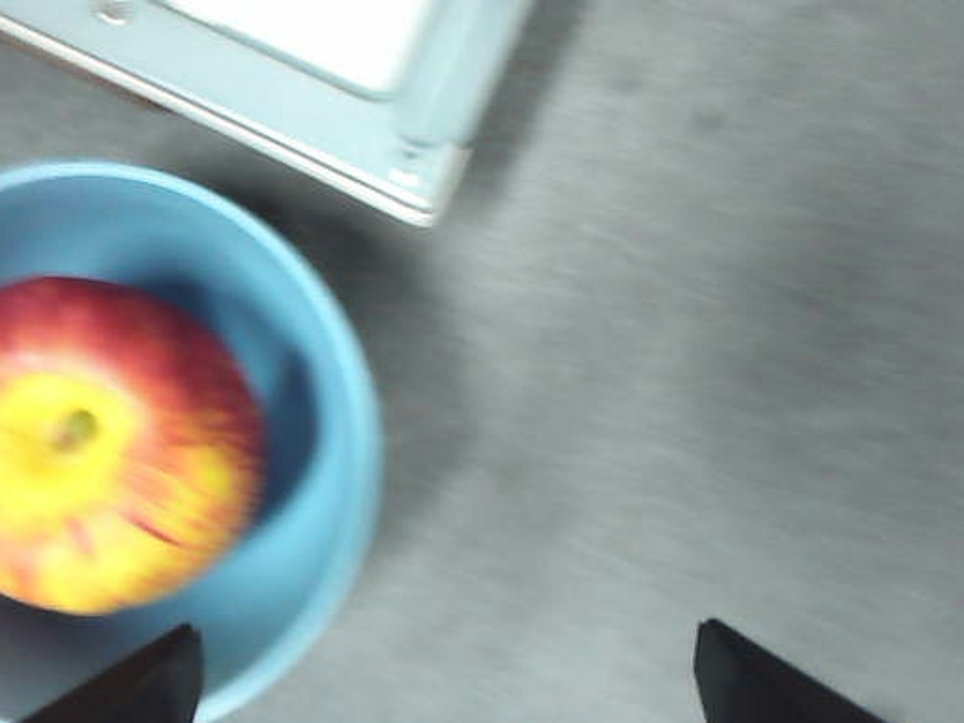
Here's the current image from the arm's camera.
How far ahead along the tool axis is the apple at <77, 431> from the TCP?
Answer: 5.4cm.
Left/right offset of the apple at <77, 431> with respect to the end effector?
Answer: Left: 7.4cm.
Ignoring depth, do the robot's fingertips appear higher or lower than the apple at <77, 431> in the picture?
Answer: Lower.
